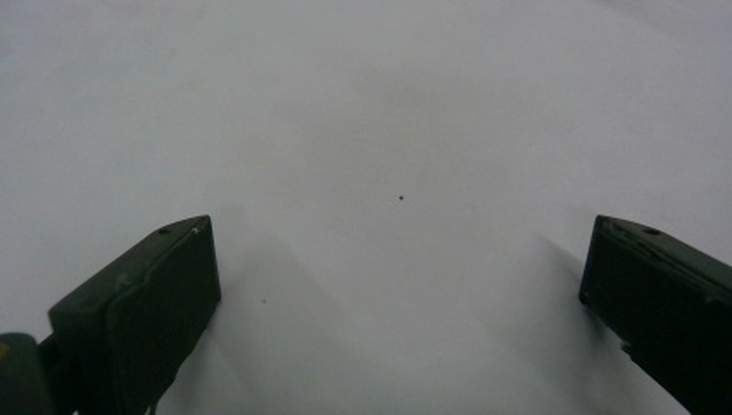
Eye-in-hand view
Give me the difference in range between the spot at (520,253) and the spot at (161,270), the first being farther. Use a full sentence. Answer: The front-to-back separation from the spot at (161,270) back to the spot at (520,253) is 3.6cm.
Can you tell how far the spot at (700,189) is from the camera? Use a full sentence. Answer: The spot at (700,189) appears at a camera distance of 10.9cm.
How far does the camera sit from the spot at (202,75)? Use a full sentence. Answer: Measured from the camera, the spot at (202,75) is 13.1cm away.
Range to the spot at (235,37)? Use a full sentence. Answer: The picture puts the spot at (235,37) at a depth of 13.9cm.
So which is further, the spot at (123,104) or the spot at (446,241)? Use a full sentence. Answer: Checking the spot at (123,104) against the spot at (446,241), the farther from the camera turns out to be the spot at (123,104).
